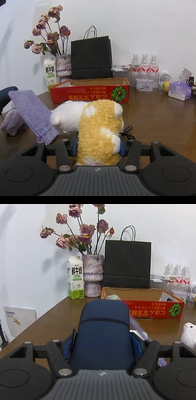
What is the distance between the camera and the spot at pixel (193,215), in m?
0.554

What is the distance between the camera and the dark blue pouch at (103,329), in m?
0.130

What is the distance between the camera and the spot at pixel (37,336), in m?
0.336

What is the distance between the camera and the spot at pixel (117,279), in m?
0.688

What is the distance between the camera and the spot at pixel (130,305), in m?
0.436

